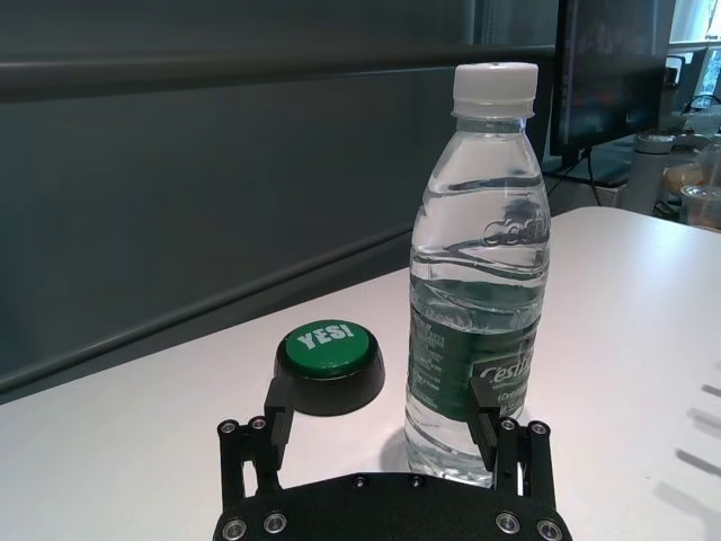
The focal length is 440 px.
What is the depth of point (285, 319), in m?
0.434
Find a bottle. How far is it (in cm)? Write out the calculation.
Pixel: (479, 283)
Edges: (409, 269), (546, 277)
Size in the image = sqrt((546 - 409)^2 + (277 - 269)^2) = 137 px
Physical size: about 5.9 cm
Depth = focal length * physical size / size in the image = 440 * 5.9 / 137 = 18.9 cm
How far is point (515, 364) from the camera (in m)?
0.201
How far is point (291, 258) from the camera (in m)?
0.850
